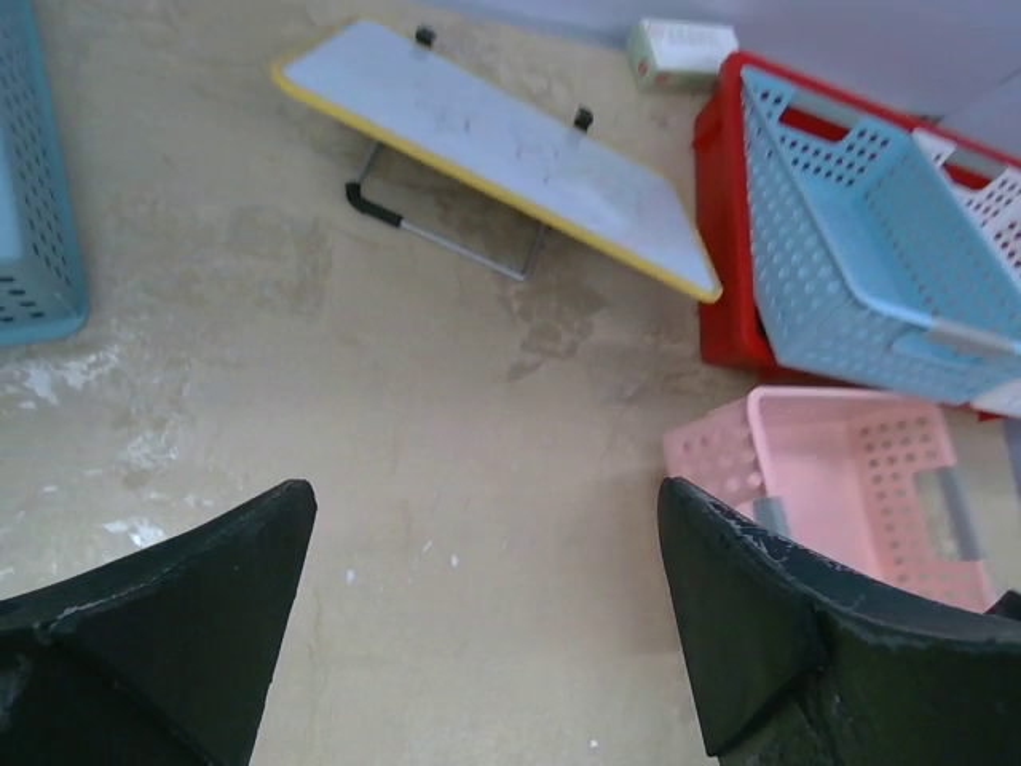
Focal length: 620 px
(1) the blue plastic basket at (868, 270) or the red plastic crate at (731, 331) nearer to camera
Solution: red plastic crate
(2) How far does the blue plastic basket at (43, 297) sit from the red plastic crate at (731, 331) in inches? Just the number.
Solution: 18.4
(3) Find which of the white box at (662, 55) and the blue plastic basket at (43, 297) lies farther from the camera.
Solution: white box
